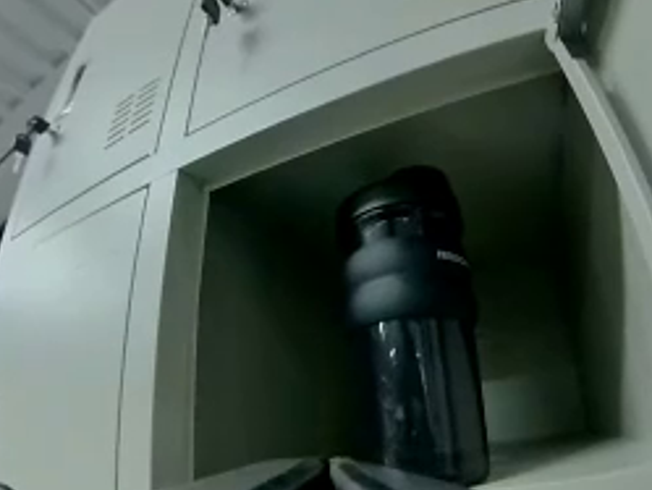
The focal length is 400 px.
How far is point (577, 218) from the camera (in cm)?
30.4
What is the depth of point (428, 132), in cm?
26.1
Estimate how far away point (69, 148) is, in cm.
39.7
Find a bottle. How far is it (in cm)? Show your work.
Pixel: (422, 328)
Edge pixels: (362, 332), (474, 322)
Apparent size = sqrt((474 - 362)^2 + (332 - 322)^2) = 112 px
Actual size ≈ 6.7 cm
Distance = focal length * actual size / apparent size = 400 * 6.7 / 112 = 23.9 cm
